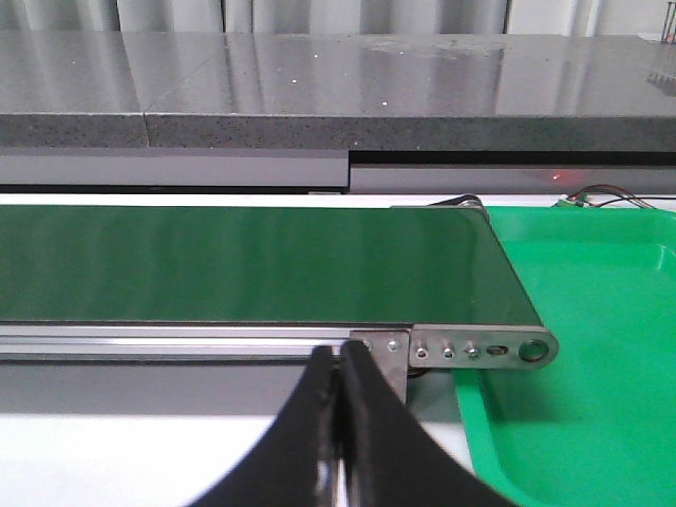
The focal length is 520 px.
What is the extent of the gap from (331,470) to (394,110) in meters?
0.542

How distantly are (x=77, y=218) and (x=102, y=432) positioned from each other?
0.173 meters

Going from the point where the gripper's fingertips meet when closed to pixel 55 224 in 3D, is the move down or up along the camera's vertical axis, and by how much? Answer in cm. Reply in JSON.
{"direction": "up", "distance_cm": 4.6}

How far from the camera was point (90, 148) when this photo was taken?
587 mm

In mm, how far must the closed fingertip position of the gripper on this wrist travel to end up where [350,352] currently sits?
12

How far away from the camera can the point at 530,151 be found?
1.931 feet

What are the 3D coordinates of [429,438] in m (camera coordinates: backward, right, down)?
(-0.077, 0.013, 0.029)

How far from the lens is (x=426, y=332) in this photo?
0.286 metres

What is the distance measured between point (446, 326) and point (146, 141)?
1.404 feet

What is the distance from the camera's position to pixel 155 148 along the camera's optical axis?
58.9 cm

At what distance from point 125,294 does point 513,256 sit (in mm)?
338

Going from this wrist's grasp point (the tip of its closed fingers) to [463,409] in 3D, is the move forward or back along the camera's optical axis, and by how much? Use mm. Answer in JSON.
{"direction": "forward", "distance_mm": 165}

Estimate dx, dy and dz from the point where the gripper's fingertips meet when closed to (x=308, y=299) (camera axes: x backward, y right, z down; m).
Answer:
(-0.194, -0.021, 0.003)

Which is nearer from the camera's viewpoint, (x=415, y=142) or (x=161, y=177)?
(x=415, y=142)

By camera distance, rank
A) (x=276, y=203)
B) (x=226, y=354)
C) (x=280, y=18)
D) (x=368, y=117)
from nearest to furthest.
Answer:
(x=226, y=354), (x=368, y=117), (x=276, y=203), (x=280, y=18)

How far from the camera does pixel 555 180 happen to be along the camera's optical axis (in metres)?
0.606

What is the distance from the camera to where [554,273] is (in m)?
0.461

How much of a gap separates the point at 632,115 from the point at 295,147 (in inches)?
14.24

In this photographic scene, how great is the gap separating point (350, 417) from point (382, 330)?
0.204m

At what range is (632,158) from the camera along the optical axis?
0.591 m

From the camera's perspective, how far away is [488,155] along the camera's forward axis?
1.955 feet

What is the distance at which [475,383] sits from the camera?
0.971ft

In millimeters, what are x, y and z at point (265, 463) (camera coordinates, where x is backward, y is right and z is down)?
(-71, -10, 30)

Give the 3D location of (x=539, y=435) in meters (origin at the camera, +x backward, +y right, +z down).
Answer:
(-0.303, 0.115, 0.112)

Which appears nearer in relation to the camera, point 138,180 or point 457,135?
point 457,135

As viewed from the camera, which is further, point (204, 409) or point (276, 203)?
point (276, 203)

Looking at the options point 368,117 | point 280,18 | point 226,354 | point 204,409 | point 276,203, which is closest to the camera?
point 226,354
